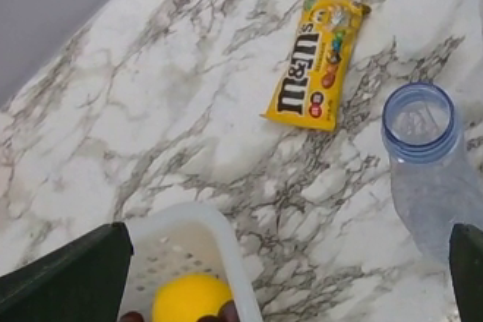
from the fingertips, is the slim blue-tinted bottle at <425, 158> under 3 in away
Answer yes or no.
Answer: No
